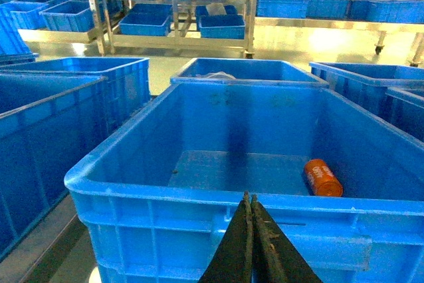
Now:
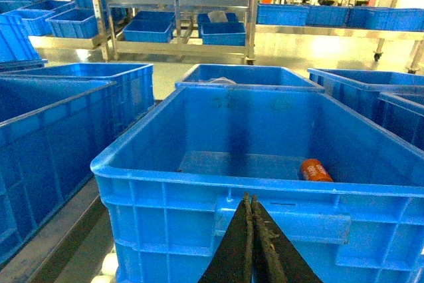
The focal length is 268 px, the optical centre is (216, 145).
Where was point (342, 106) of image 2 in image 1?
[349, 103]
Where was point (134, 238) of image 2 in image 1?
[118, 259]
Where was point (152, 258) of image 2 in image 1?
[140, 281]
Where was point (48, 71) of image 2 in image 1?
[37, 66]
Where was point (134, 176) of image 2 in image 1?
[115, 192]
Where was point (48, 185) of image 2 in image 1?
[31, 191]
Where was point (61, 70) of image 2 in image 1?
[52, 65]
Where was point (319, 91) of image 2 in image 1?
[324, 86]
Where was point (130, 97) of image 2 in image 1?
[124, 93]
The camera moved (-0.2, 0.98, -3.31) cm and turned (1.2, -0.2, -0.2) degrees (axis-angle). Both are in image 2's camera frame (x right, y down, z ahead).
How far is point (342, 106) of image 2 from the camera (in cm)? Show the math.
In image 1: (349, 103)
Lens distortion: small
Corrected for the turn = (349, 103) rotated by (-1.2, 0.2, 0.2) degrees = (350, 109)
Shift in x = 350 - 342 = 8 px, too small to triangulate
Estimated depth: about 47.0 cm
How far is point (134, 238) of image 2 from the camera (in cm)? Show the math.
In image 1: (118, 259)
Lens distortion: small
Corrected for the turn = (118, 259) rotated by (-1.2, 0.2, 0.2) degrees = (118, 265)
Shift in y = 265 - 238 = 27 px
Pixels from centre = 265 - 145 = 120 px
Depth = (focal length * move down - pixels from centre * move ahead) / shift = (268 * 0.98 - 120 * (-3.31)) / 27 = (262.64 - (-397.2)) / 27 = 659.84 / 27 = 24.4 cm
